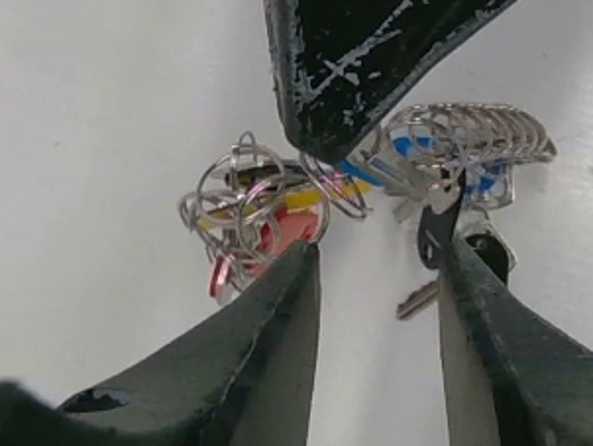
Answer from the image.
How far away from the viewer does the spot at pixel (377, 342) sit?
A: 316 mm B: 205 mm
A: 316 mm
Depth reading at the spot at pixel (515, 439)?
A: 44 mm B: 62 mm
B: 62 mm
Do you think the spot at pixel (568, 93) or the spot at pixel (576, 360) is closer to the camera?
A: the spot at pixel (568, 93) B: the spot at pixel (576, 360)
B: the spot at pixel (576, 360)
Say the depth of the spot at pixel (372, 388).
A: 316 mm B: 82 mm C: 128 mm D: 201 mm
A: 316 mm
How far is the spot at pixel (540, 122) from where the picture was taken?
A: 581 mm B: 297 mm C: 1135 mm
B: 297 mm
depth from camera for the spot at pixel (580, 71)
A: 84 mm B: 293 mm C: 193 mm D: 128 mm
B: 293 mm
Compute the norm of the vector from the spot at pixel (372, 388) to the spot at pixel (515, 439).
A: 389 mm B: 582 mm C: 259 mm
C: 259 mm
